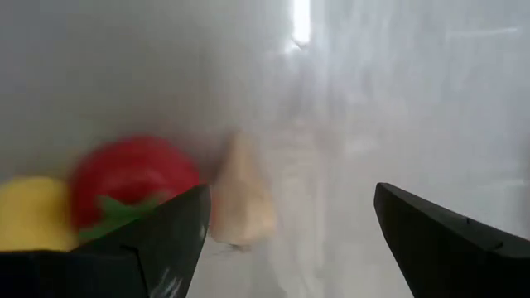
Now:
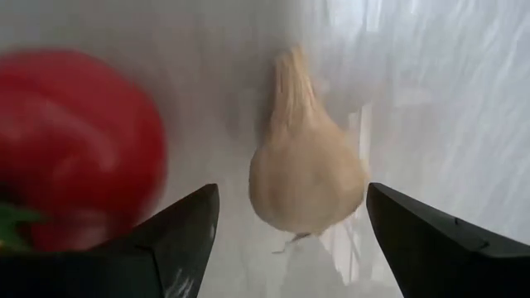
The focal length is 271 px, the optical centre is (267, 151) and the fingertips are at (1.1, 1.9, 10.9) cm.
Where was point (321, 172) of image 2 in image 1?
[238, 206]
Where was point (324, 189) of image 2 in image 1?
[238, 217]
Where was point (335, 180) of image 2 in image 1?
[245, 211]
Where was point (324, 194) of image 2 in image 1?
[238, 219]
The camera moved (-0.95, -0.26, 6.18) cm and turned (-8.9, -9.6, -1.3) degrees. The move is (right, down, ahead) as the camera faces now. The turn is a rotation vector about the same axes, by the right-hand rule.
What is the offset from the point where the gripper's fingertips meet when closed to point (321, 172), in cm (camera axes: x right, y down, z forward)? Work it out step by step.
In image 1: (238, 206)
Lens distortion: small
With the camera's turn undone = (238, 206) rotated by (8.9, 9.6, 1.3) degrees = (283, 163)
Parallax in x = 283 - 321 = -38 px
Pixels from centre = 283 - 267 = 16 px
Depth = (focal length * move right - pixels from centre * move ahead) / parallax = (271 * (-0.95) - 16 * 6.18) / (-38) = (-257.45 - 98.88) / (-38) = -356.33 / (-38) = 9.4 cm
Right of the camera = (x - centre x) * depth / focal length = (321 - 267) * 9.4 / 271 = 1.9 cm
Down from the camera = (y - centre y) * depth / focal length = (172 - 151) * 9.4 / 271 = 0.7 cm
From the fingertips = (right, down, depth) - fingertips = (1.9, 0.7, 9.4) - (1.1, 1.9, 10.9) = (0.8, -1.2, -1.5) cm
If I closed now, would that point be between the fingertips? maybe
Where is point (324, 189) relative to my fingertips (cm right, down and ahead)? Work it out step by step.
In image 1: (238, 217)
Lens distortion: small
With the camera's turn undone = (238, 217) rotated by (8.9, 9.6, 1.3) degrees = (283, 173)
Parallax in x = 283 - 324 = -41 px
Pixels from centre = 283 - 267 = 16 px
Depth = (focal length * move right - pixels from centre * move ahead) / parallax = (271 * (-0.95) - 16 * 6.18) / (-41) = (-257.45 - 98.88) / (-41) = -356.33 / (-41) = 8.7 cm
Right of the camera = (x - centre x) * depth / focal length = (324 - 267) * 8.7 / 271 = 1.8 cm
Down from the camera = (y - centre y) * depth / focal length = (189 - 151) * 8.7 / 271 = 1.2 cm
From the fingertips = (right, down, depth) - fingertips = (1.8, 1.2, 8.7) - (1.1, 1.9, 10.9) = (0.7, -0.7, -2.2) cm
If I closed now, would that point be between the fingertips? maybe
